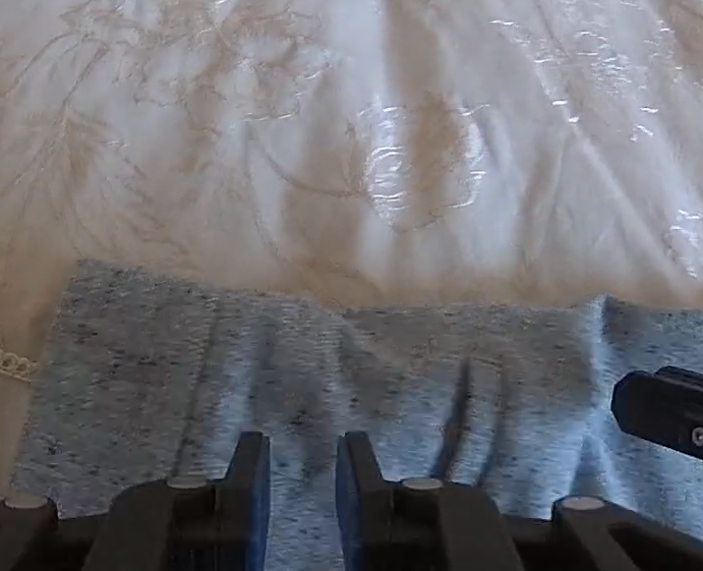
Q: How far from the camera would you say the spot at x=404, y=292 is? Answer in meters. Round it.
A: 0.23
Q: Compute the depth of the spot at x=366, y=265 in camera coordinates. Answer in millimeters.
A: 231
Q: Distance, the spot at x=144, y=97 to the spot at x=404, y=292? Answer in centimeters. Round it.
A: 11
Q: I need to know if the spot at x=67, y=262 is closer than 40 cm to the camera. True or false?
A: true
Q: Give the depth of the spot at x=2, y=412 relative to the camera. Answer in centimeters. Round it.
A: 18
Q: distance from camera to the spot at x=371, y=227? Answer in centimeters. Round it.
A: 24
